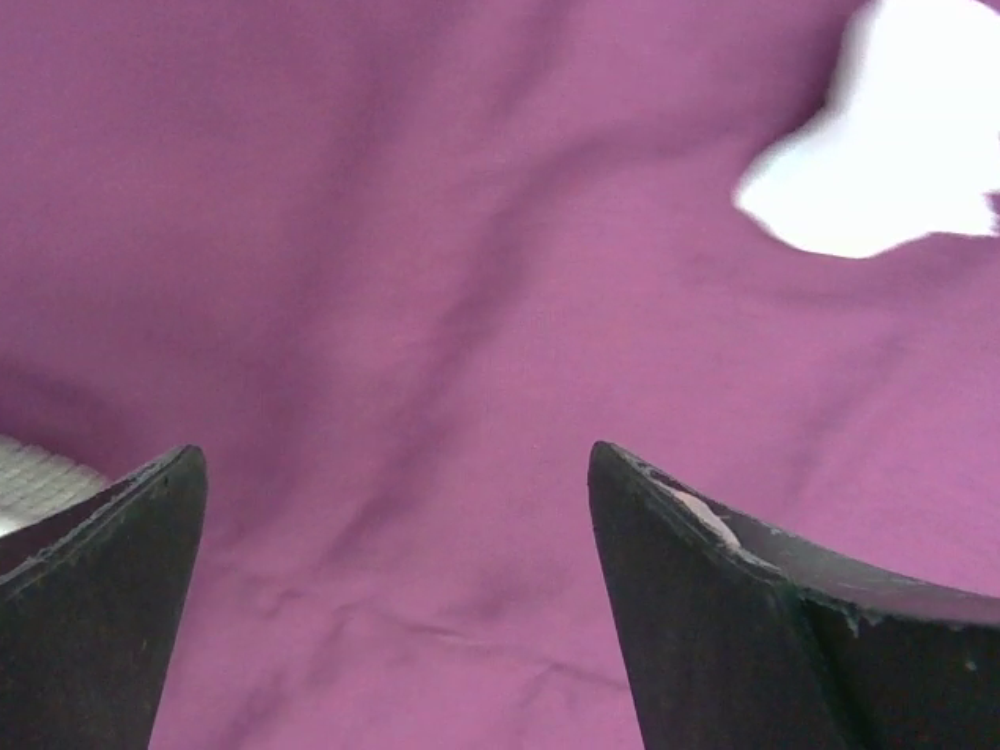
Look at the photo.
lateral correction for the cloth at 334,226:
left
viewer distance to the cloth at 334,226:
24 centimeters
